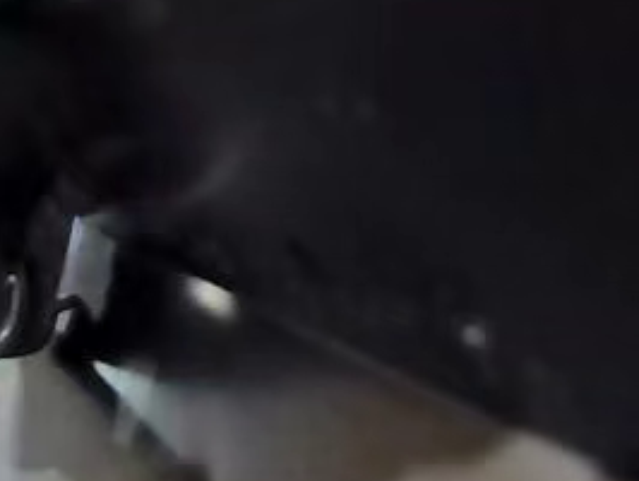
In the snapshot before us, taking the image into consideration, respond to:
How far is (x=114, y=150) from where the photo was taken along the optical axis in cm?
9.1

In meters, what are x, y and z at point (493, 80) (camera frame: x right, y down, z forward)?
(0.016, -0.015, 0.065)

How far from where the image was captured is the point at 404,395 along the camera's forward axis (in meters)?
0.092

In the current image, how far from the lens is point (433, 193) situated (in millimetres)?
76

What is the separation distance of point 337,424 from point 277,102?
4.2cm

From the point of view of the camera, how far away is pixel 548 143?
6.5 centimetres

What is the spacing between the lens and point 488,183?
2.80 inches

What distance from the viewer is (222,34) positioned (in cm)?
7.7

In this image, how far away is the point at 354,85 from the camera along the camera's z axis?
74 millimetres

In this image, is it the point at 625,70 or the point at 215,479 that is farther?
the point at 215,479

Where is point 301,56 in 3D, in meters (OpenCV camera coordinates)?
(-0.002, -0.020, 0.075)

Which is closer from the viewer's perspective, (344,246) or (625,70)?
(625,70)

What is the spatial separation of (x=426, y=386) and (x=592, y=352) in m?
0.023

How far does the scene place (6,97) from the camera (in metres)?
0.077

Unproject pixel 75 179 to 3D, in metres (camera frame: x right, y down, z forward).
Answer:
(-0.032, -0.008, 0.094)

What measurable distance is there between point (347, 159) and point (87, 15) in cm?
3.1

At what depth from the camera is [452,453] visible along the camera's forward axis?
0.087 meters

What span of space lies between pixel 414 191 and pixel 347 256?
15 millimetres

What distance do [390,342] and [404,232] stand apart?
1.7cm

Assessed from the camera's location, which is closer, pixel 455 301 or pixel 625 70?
pixel 625 70
